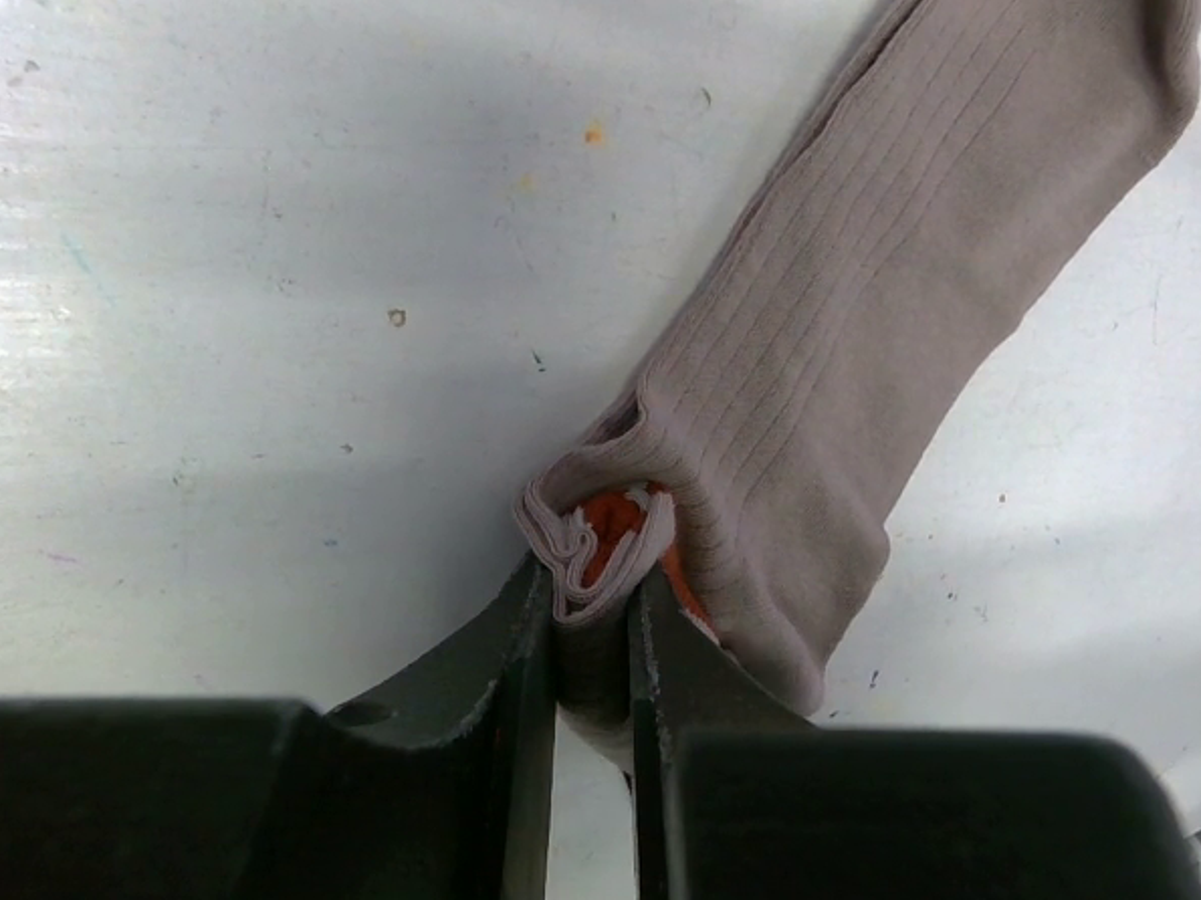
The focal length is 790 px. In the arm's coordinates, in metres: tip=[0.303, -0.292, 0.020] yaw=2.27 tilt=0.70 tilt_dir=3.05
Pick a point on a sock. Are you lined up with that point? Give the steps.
Sock: at (994, 118)
Spot straight below the gripper: (599, 571)
Error right in the image ≈ 0.098 m
Error up in the image ≈ 0.079 m
Image right, in the arm's axes = (cos(yaw), sin(yaw)) = (cos(2.27), sin(2.27)) = (-0.644, 0.765)
Image up, in the arm's axes = (-sin(yaw), cos(yaw)) = (-0.765, -0.644)
Move = error right × image right + error up × image up = 0.098 × (-0.644, 0.765) + 0.079 × (-0.765, -0.644) = (-0.124, 0.024) m
Target = tip + move = (0.303, -0.292) + (-0.124, 0.024) = (0.179, -0.268) m
Length of the move = √((-0.124)² + 0.024²) = 0.126 m
Lined up (within 0.02 m)? 0.126 ≥ 0.02, so no
